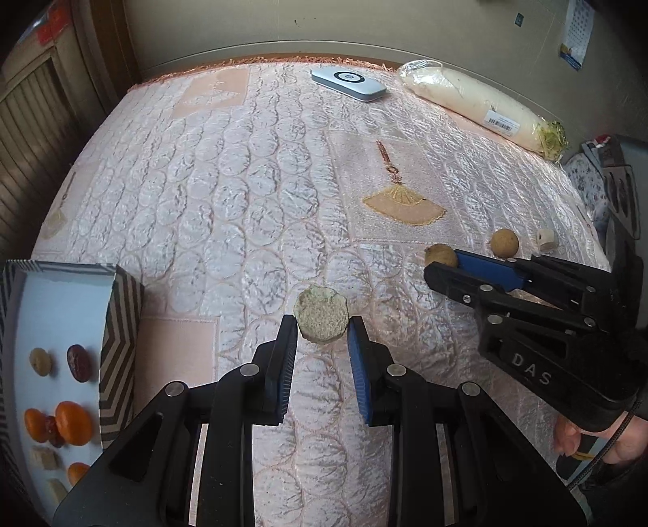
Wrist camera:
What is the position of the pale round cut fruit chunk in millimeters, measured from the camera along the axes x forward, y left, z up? (114, 0, -25)
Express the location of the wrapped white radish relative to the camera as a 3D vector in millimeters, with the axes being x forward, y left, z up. (245, -229, 221)
